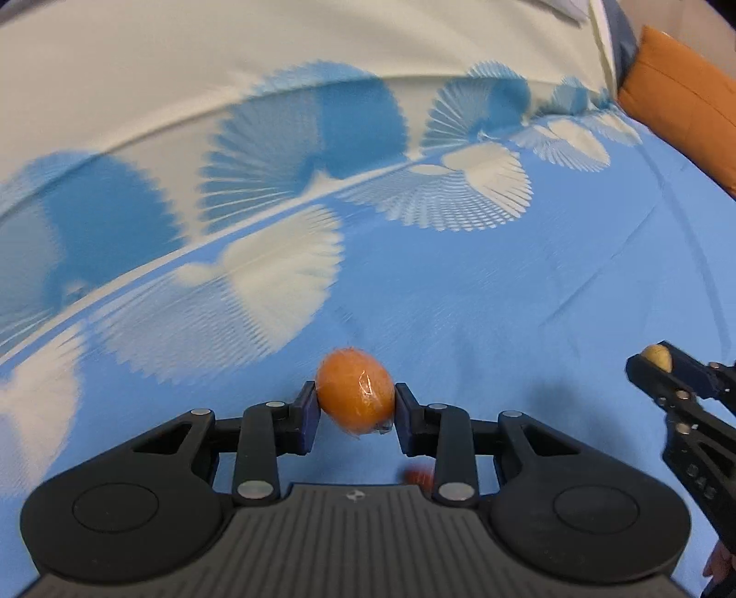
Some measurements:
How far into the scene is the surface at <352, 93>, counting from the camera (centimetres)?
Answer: Its depth is about 33.4cm.
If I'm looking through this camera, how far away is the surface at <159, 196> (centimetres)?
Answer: Approximately 28.2cm.
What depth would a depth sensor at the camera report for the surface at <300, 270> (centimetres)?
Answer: Depth: 29.8cm.
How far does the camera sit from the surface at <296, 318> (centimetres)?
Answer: Depth: 27.0cm.
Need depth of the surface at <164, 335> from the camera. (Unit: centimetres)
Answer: Looks like 26.5cm.
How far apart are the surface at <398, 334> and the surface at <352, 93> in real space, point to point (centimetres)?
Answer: Just about 27.7cm.
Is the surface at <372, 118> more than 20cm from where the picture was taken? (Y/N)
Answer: Y
